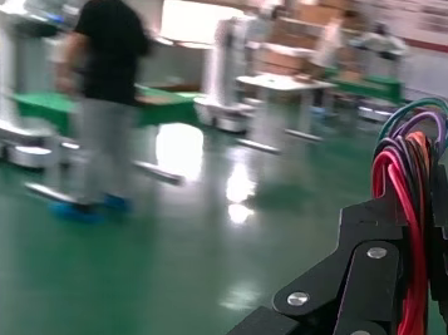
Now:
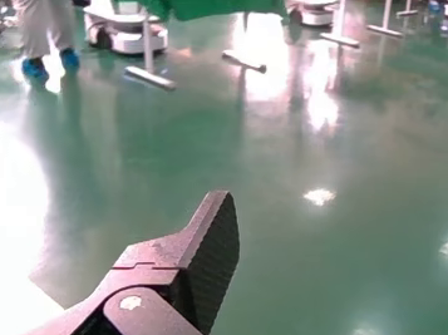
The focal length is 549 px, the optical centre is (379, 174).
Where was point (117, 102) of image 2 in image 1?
[16, 222]
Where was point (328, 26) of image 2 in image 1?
[245, 132]
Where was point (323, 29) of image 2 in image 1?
[240, 135]
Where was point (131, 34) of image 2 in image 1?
[36, 148]
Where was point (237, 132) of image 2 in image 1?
[148, 251]
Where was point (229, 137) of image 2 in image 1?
[138, 258]
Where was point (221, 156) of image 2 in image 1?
[129, 280]
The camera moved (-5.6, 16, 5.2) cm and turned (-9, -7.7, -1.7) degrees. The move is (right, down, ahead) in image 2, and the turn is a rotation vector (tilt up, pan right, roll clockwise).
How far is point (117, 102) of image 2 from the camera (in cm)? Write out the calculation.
Match in image 1: (16, 222)
Lens distortion: too large to triangulate
Depth ≈ 359.1 cm
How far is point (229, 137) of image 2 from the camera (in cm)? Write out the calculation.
Match in image 1: (138, 258)
Lens distortion: small
Corrected for the turn = (138, 258) rotated by (9, 7.7, 1.7) degrees = (223, 163)
Disparity in y = 163 − 137 = 26 px
Pixels from centre = 163 − 174 = -11 px
Depth = (focal length × move down − pixels from centre × move ahead) ÷ disparity = (549 × 16 − (-11) × 5.2) ÷ 26 = (8784 − (-57.2)) ÷ 26 = 8841.2 ÷ 26 = 340.0 cm
